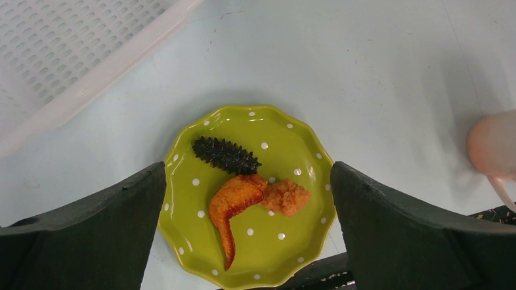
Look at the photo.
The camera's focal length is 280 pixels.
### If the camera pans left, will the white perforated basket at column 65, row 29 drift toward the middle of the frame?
yes

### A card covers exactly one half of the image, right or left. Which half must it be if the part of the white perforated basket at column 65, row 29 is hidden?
left

